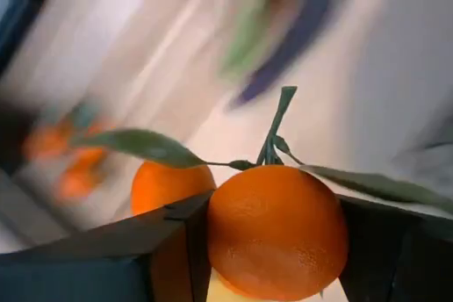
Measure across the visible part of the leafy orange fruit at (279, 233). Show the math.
Actual size ≈ 4.0 cm
Edge pixels: (208, 233), (347, 233)
Apparent size = 347 - 208 = 139 px
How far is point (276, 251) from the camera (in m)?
0.075
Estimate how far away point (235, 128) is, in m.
0.320
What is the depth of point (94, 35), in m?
0.334
